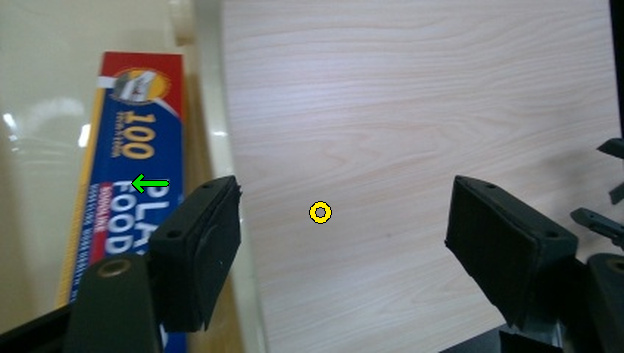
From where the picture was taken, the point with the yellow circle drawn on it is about 12 inches away.
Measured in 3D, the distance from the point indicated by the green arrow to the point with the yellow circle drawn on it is 7 inches.
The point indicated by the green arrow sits 7 inches from the camera.
